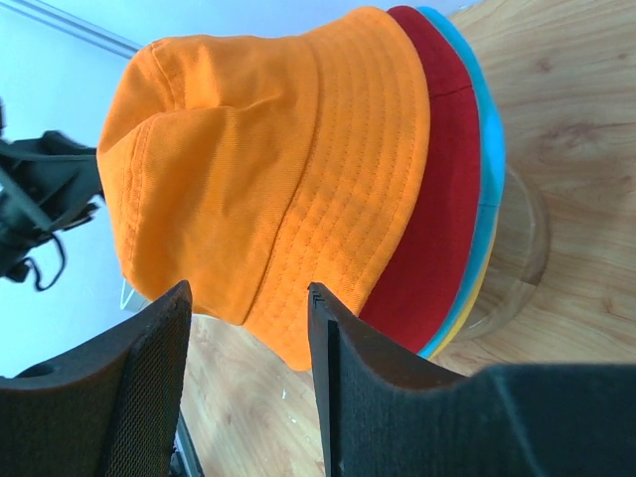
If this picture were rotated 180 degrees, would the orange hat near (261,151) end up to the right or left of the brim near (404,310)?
right
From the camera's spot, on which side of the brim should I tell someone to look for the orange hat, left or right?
left
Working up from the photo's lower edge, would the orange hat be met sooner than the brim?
no
